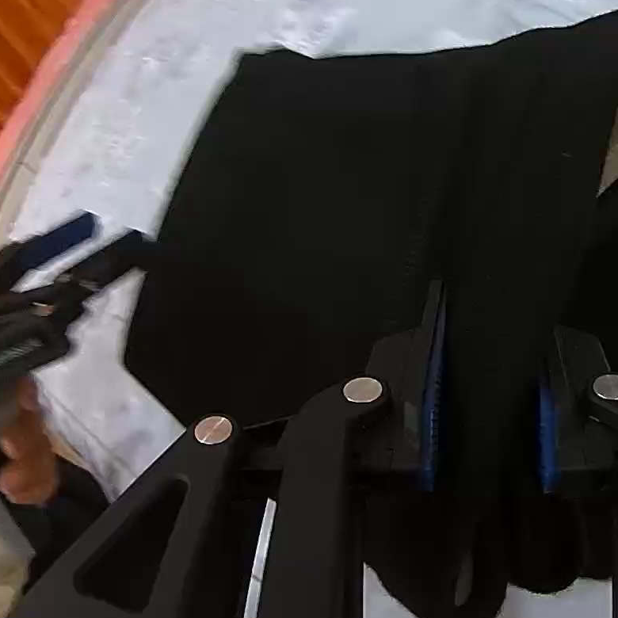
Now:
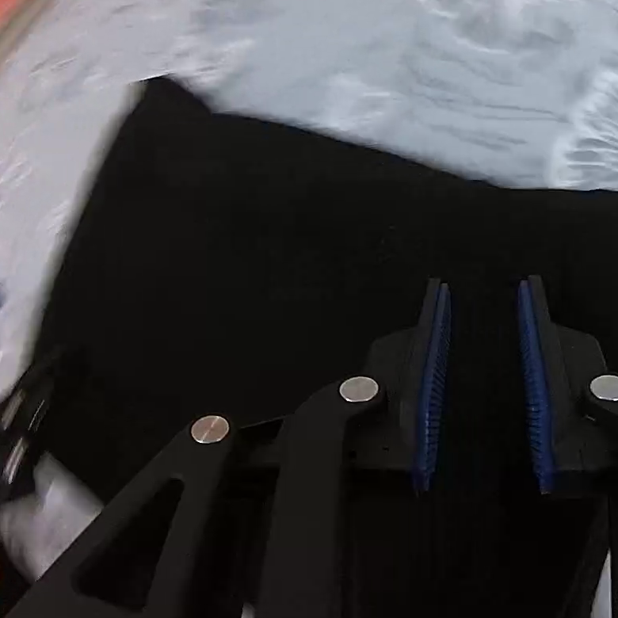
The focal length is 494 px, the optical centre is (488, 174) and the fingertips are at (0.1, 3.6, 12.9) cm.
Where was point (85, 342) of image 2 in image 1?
[178, 295]
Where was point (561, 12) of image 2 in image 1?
out of view
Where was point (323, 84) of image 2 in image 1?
[426, 38]
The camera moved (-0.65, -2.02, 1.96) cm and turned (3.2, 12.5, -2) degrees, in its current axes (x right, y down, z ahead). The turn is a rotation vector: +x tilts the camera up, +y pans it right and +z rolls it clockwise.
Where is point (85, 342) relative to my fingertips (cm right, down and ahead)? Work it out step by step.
Same point in image 1: (178, 295)
Lens distortion: too large to triangulate
Depth ≈ 18.3 cm
Right of the camera ≈ -21.2 cm
Down from the camera ≈ 8.9 cm
From the fingertips = (right, down, depth) − fingertips = (-21.2, 8.9, 18.3) − (0.1, 3.6, 12.9) = (-21.3, 5.3, 5.4) cm
Between the fingers? no
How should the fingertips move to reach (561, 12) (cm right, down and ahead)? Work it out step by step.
Same point in image 1: out of view, so can't triangulate
Depth ≈ 30.8 cm
Right of the camera ≈ 4.8 cm
Down from the camera ≈ -10.6 cm
From the fingertips = (right, down, depth) − fingertips = (4.8, -10.6, 30.8) − (0.1, 3.6, 12.9) = (4.7, -14.2, 17.9) cm
Between the fingers? no
